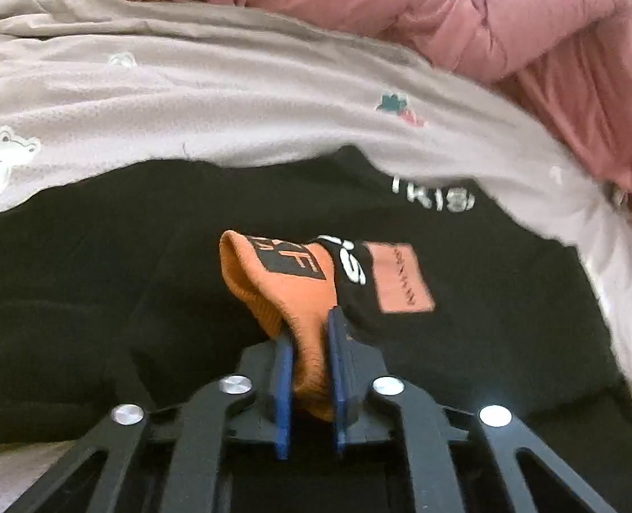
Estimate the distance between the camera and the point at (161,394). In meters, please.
0.117
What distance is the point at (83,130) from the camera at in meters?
0.202
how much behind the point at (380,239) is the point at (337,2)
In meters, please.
0.142
